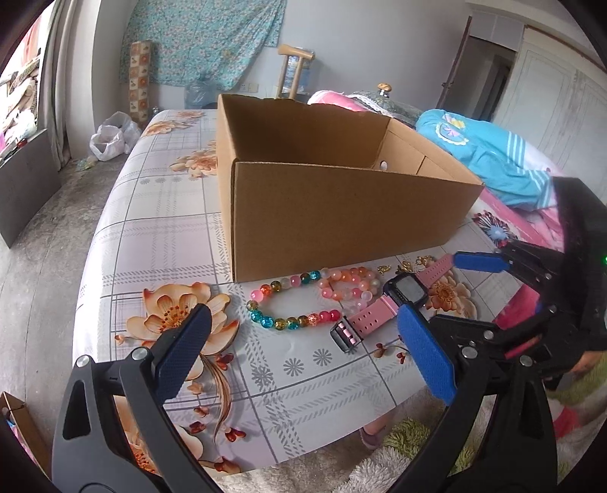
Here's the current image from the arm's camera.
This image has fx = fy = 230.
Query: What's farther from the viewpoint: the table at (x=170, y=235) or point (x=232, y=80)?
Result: point (x=232, y=80)
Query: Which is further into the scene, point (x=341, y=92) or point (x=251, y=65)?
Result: point (x=341, y=92)
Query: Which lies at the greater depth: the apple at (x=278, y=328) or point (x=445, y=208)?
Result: Not in the image
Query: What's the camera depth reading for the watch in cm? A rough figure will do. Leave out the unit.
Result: 21
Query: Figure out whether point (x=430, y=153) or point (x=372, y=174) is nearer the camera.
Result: point (x=372, y=174)
